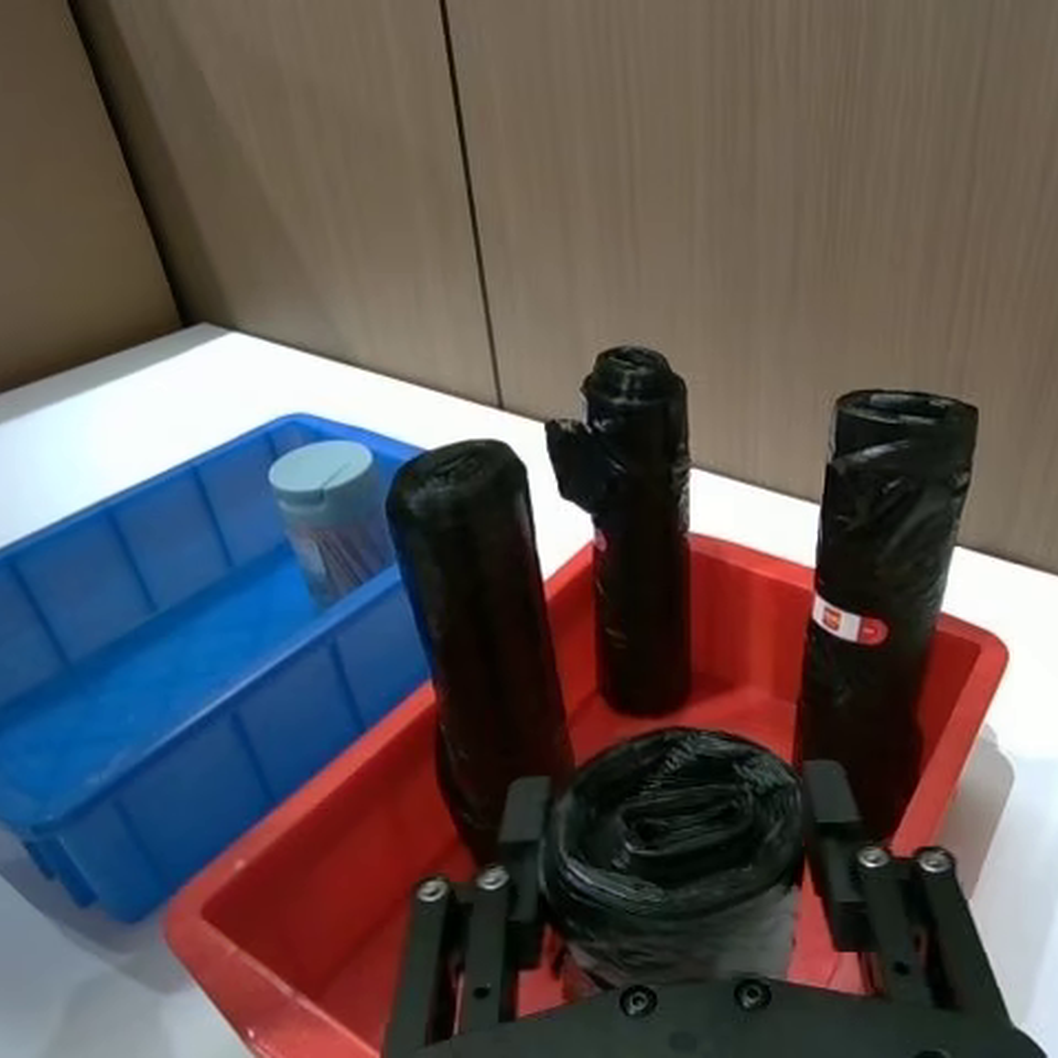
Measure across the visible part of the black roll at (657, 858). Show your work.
Actual size ≈ 4.3 cm
Opposite edges: (538, 858), (803, 858)
Size in pixels = 803 − 538 = 265 px
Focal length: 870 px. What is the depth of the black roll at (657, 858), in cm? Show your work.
Distance from the camera = focal length × actual size ÷ size in pixels = 870 × 4.3 ÷ 265 = 14.1 cm
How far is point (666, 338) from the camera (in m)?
0.541
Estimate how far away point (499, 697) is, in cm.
27.4
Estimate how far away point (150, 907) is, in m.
0.313
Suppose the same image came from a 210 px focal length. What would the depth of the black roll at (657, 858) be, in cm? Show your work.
Distance from the camera = focal length × actual size ÷ size in pixels = 210 × 4.3 ÷ 265 = 3.4 cm
